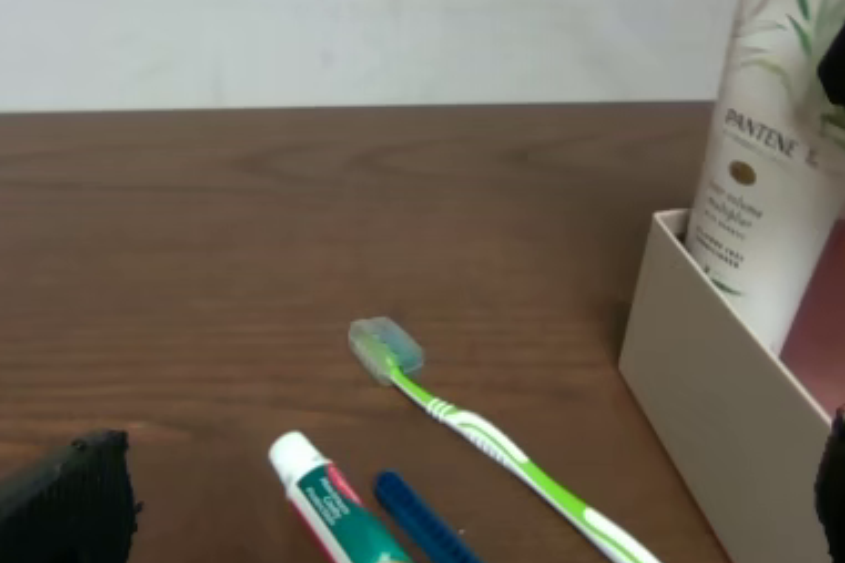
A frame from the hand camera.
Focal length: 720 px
Measured at the fingertips, my distance to the tube at 790,140 is 0.197 metres.
